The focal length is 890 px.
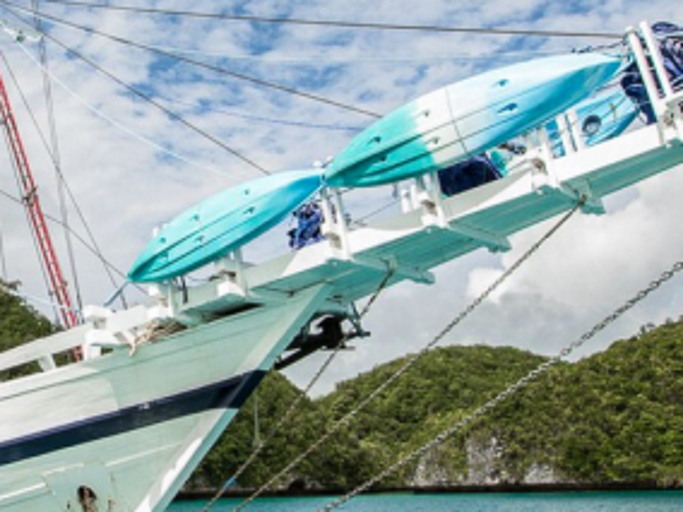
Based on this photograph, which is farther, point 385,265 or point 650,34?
point 385,265

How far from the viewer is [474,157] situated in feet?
36.1

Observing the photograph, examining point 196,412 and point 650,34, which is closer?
point 650,34

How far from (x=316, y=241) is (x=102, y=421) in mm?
4307

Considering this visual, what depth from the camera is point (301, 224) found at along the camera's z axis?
40.9 feet

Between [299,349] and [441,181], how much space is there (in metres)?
3.86

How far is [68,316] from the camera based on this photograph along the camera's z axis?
676 inches

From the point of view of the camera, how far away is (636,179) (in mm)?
11126

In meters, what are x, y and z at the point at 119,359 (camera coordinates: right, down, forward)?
(-3.35, 1.58, 13.08)

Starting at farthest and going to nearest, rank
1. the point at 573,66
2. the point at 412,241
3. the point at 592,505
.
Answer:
the point at 592,505 > the point at 412,241 > the point at 573,66

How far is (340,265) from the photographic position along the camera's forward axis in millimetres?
11890

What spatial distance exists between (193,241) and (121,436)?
3544 millimetres

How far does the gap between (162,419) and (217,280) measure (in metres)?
2.47

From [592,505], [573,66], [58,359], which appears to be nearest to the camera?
[573,66]

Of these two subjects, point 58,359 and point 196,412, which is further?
point 58,359

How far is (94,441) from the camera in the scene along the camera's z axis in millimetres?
13165

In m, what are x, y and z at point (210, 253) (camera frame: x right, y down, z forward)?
(-1.73, -0.02, 11.54)

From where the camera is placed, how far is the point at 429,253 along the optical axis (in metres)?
12.5

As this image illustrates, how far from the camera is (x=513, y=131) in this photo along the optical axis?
32.7ft

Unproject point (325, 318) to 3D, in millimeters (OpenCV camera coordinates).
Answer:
(-304, 951, 13885)

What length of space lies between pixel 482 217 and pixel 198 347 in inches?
179

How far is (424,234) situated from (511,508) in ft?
200

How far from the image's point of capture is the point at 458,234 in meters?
11.4
